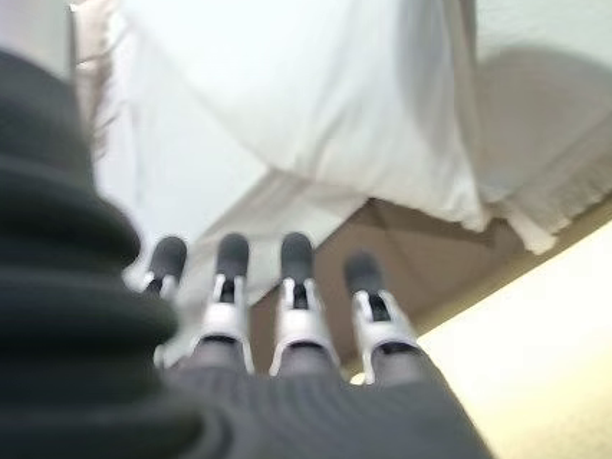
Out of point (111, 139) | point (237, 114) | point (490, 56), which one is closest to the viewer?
point (490, 56)

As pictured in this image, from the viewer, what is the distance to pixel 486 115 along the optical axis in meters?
0.449

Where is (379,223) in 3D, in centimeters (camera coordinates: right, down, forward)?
(10.0, -0.9, 62.3)

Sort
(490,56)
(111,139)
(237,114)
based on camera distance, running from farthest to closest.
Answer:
1. (111,139)
2. (237,114)
3. (490,56)

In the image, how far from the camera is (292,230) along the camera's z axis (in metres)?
0.682

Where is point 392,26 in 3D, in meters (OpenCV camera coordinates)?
(0.085, -0.203, 0.440)

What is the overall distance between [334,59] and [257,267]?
368 mm

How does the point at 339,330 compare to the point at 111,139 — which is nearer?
the point at 339,330

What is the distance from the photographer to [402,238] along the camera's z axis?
60.5 centimetres

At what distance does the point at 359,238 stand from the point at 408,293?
0.100 m

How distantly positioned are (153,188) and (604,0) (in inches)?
26.78

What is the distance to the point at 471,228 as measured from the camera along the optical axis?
0.509m

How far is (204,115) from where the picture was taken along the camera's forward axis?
736 mm

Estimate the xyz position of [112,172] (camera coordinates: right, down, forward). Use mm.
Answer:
(-449, -131, 932)

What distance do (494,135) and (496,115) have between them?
0.064ft

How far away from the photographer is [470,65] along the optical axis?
1.410 ft

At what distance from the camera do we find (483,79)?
43.7 centimetres

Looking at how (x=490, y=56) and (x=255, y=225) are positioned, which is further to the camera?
(x=255, y=225)

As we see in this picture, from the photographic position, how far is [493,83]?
1.452ft

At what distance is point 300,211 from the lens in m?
0.665

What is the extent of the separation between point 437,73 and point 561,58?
11.9 centimetres

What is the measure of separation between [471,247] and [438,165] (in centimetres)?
15.6
